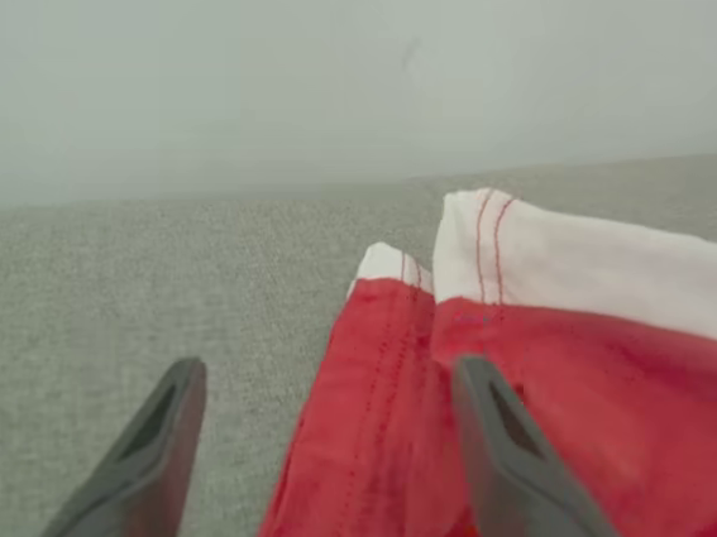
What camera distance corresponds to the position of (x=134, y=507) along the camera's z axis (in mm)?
75

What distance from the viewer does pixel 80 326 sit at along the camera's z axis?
6.79 inches

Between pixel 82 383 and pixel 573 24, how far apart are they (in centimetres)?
40.8

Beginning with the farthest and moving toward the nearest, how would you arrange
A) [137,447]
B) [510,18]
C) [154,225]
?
[510,18]
[154,225]
[137,447]

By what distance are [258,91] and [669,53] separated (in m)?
0.30

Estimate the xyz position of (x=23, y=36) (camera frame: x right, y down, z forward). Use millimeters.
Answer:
(-184, -127, 341)

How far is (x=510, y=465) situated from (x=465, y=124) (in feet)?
1.31

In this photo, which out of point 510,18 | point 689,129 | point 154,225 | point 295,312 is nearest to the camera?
point 295,312

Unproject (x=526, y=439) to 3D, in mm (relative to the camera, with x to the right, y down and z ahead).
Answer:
(25, 25, 89)

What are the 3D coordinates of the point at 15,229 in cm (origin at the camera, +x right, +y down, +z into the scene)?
(-12.4, -1.4, 21.8)

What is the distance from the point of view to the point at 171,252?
0.21 m

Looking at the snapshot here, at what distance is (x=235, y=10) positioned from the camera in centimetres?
37.0

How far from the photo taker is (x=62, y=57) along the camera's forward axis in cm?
35.2

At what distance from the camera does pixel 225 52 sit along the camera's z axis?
381mm

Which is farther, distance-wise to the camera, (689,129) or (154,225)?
(689,129)

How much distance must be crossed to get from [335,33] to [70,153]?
0.18 m

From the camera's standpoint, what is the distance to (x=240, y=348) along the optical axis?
0.17 metres

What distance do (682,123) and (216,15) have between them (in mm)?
371

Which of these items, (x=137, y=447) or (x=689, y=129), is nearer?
(x=137, y=447)

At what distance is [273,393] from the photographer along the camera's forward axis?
16.0 cm

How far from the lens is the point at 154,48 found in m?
0.37

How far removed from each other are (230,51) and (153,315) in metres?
0.25
